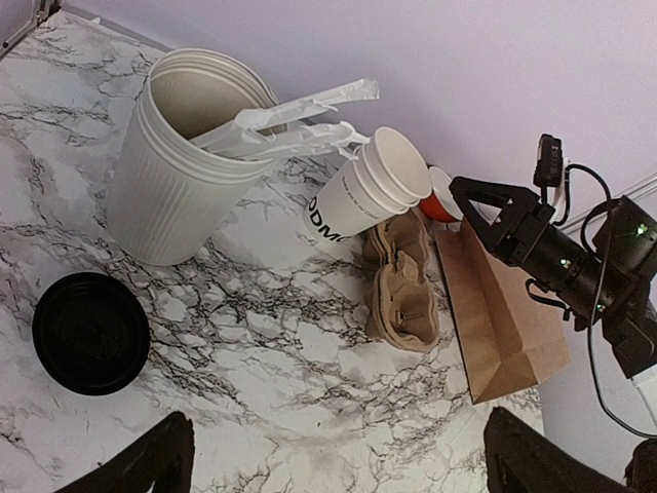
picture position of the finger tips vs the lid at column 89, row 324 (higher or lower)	Lower
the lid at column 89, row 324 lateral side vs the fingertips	Left
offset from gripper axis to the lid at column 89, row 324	Left 18.6 cm and down 5.0 cm
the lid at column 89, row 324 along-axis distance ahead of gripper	10.9 cm
